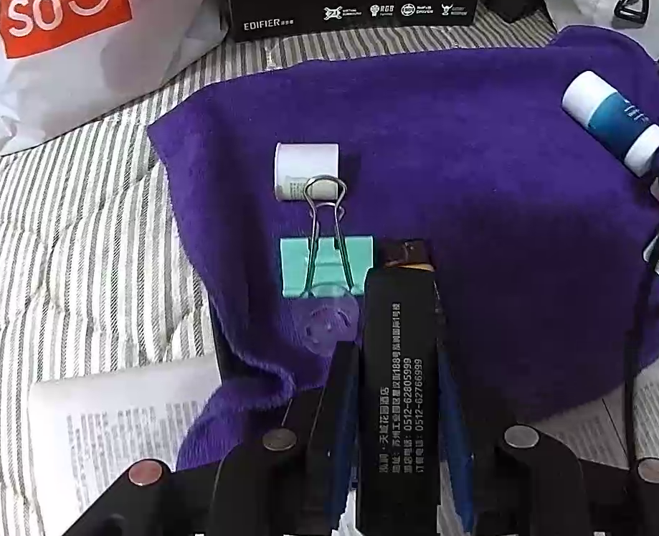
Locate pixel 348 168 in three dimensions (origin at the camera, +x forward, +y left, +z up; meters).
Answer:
(0.240, -0.010, 0.055)

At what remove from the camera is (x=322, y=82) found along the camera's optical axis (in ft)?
0.788

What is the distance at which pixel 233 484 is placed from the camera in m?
0.070

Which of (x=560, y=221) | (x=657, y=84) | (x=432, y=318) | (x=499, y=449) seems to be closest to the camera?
(x=499, y=449)

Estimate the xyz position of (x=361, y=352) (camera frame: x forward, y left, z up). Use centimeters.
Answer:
(11.8, -0.8, -2.3)

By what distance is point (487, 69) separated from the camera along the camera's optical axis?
0.252 m

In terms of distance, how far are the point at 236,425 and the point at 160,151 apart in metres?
0.152

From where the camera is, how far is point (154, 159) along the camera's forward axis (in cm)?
25.8

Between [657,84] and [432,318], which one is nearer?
[432,318]

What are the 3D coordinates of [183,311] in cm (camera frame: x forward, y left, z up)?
(20.6, 7.1, -2.1)

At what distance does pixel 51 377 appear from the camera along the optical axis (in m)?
0.188

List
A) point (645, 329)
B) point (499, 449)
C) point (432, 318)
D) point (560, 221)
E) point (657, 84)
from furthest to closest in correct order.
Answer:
point (657, 84)
point (560, 221)
point (645, 329)
point (432, 318)
point (499, 449)

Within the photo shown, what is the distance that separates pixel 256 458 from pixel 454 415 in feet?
0.140

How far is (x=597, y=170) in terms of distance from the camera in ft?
0.775

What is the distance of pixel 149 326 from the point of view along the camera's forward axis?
202 mm

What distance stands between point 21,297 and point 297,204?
173 millimetres

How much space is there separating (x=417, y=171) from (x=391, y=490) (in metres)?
0.179

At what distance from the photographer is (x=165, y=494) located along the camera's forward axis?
0.232 feet

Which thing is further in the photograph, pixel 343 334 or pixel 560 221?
pixel 560 221

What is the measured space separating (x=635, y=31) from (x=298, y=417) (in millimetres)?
363

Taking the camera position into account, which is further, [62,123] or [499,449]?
[62,123]

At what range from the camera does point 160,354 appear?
196mm

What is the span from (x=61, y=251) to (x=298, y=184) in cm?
14.9
